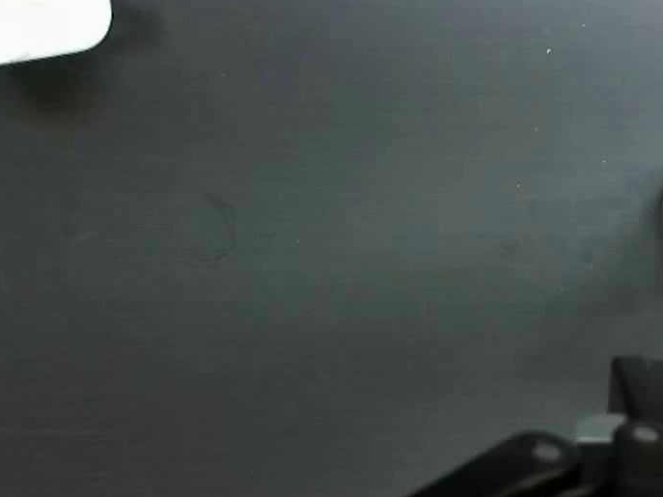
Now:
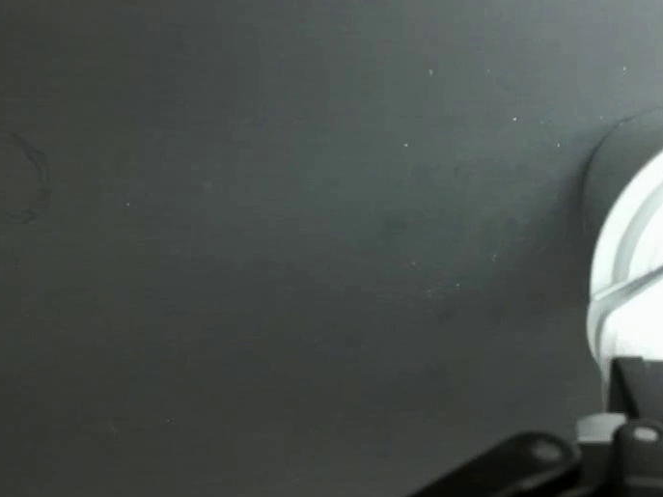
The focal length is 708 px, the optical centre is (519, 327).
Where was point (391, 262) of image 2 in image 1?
[508, 275]
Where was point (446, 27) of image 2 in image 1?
[548, 93]
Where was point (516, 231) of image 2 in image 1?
[607, 246]
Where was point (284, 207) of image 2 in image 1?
[422, 237]
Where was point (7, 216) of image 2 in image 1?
[203, 255]
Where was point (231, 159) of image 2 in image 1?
[379, 203]
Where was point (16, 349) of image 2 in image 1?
[214, 355]
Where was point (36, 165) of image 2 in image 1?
[224, 216]
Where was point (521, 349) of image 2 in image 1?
[613, 336]
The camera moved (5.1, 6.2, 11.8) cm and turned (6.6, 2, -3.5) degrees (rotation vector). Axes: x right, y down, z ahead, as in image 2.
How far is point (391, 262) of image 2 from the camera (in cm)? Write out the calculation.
In image 1: (508, 275)
Lens distortion: small
Without the rotation = (508, 275) rotated by (-6.6, -2, 3.5) degrees = (484, 355)
Disparity in x = 484 − 391 = 93 px
Pixels from centre = 484 − 519 = -35 px
Depth = (focal length × move right − pixels from centre × move ahead) ÷ disparity = (708 × 5.1 − (-35) × 11.8) ÷ 93 = (3610.8 − (-413)) ÷ 93 = 4023.8 ÷ 93 = 43.3 cm
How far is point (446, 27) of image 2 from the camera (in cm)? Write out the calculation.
In image 1: (548, 93)
Lens distortion: small
Without the rotation = (548, 93) rotated by (-6.6, -2, 3.5) degrees = (534, 182)
Disparity in y = 182 − 27 = 155 px
Pixels from centre = 182 − 327 = -145 px
Depth = (focal length × move down − pixels from centre × move ahead) ÷ disparity = (708 × 6.2 − (-145) × 11.8) ÷ 155 = (4389.6 − (-1711)) ÷ 155 = 6100.6 ÷ 155 = 39.4 cm
